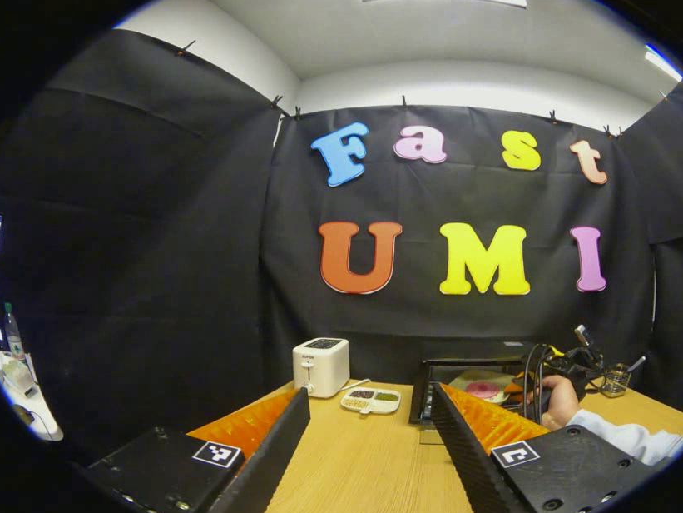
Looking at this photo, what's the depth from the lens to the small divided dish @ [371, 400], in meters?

0.569 m

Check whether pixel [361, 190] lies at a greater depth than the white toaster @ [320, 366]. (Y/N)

Y

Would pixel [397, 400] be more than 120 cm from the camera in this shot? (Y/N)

N

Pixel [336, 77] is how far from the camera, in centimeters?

169.9 cm

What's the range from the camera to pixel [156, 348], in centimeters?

62.3 cm

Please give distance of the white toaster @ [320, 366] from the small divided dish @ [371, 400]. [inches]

6.3 in

